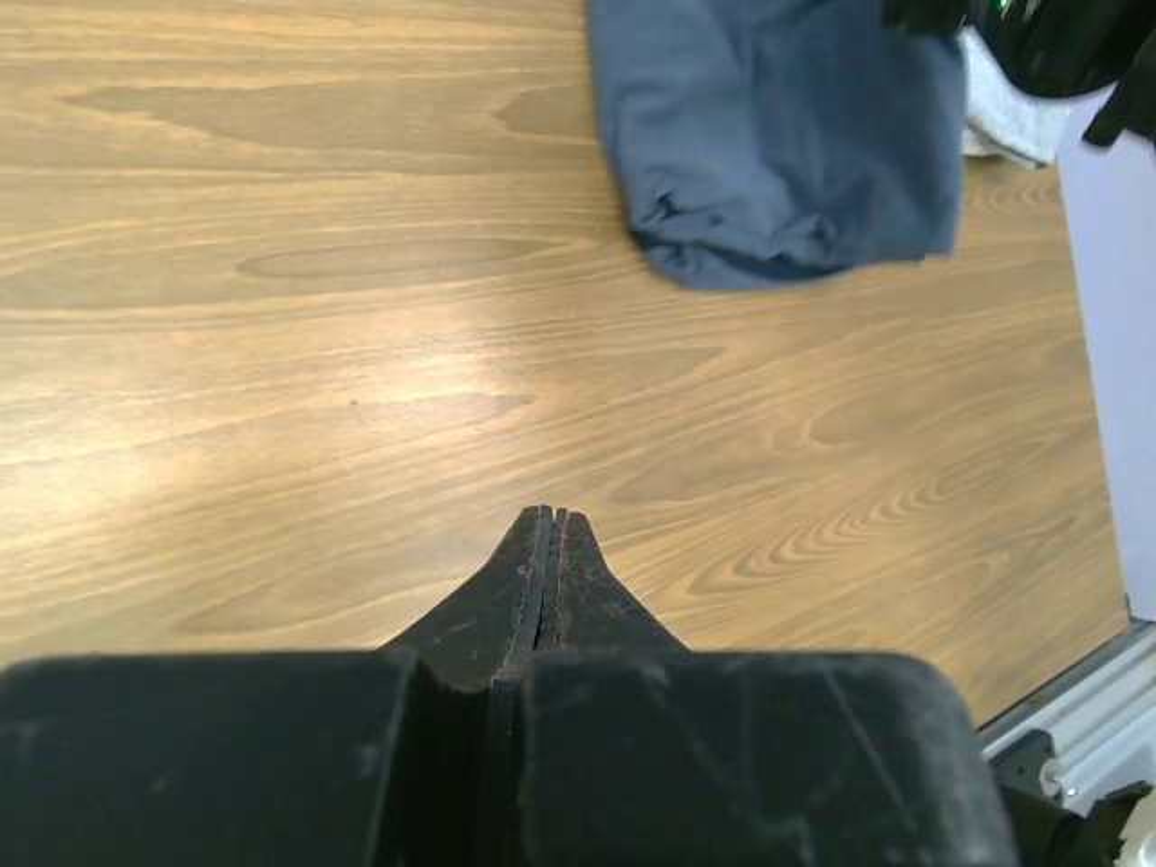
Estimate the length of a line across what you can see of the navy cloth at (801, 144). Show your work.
Real size ≈ 19.2 cm
Edge pixels: (604, 144), (960, 144)
Size in pixels = 960 − 604 = 356 px
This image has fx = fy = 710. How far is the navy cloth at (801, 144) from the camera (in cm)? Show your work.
Depth = focal length × real size / size in pixels = 710 × 19.2 / 356 = 38.3 cm
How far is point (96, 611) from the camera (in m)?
0.281
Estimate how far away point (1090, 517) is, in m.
0.633
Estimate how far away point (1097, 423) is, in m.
0.648
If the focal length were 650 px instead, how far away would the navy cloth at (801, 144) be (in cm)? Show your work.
Depth = focal length × real size / size in pixels = 650 × 19.2 / 356 = 35.1 cm
